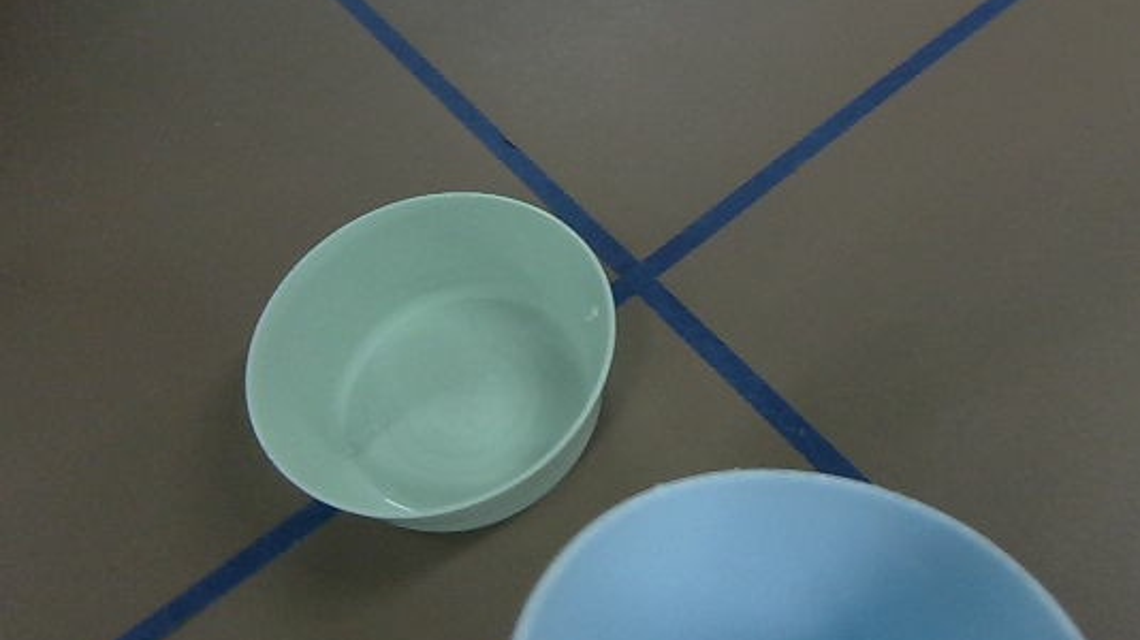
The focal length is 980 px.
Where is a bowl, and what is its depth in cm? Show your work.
Position in the image: (430, 359)
Edges: (388, 520), (470, 193)
Size in the image = √((470 - 388)² + (520 - 193)²) = 337 px
Real size ≈ 11.5 cm
Distance from the camera = focal length · real size / size in the image = 980 · 11.5 / 337 = 33.4 cm
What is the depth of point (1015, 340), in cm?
35.0
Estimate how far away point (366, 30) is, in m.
0.476
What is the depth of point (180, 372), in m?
0.370
